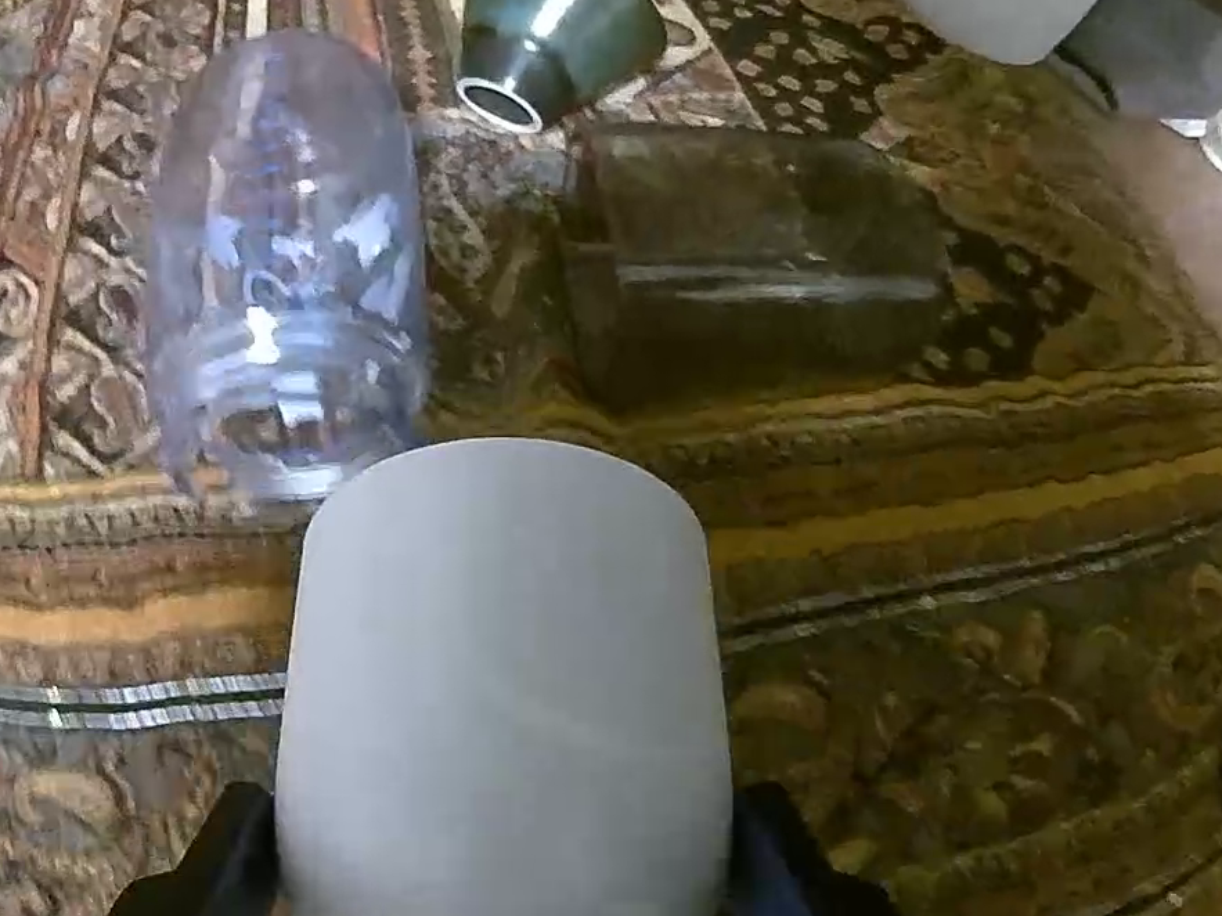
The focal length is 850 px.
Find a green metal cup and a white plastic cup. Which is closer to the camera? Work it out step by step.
Green metal cup: at (562, 24), depth ≈ 18.4 cm
White plastic cup: at (500, 779), depth ≈ 9.9 cm
Comparison: 9.9 < 18.4
Closer: white plastic cup
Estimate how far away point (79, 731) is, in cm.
16.8
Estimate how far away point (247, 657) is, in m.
0.173
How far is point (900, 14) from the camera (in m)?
0.260
